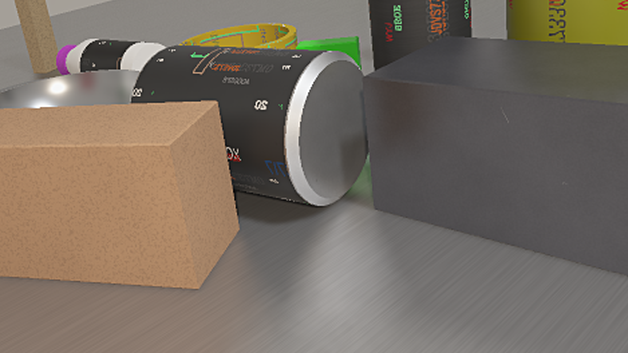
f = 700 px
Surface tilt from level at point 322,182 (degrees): 90 degrees
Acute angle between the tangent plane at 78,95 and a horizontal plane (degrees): 63 degrees
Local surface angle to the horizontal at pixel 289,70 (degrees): 24 degrees
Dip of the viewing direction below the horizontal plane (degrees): 24 degrees
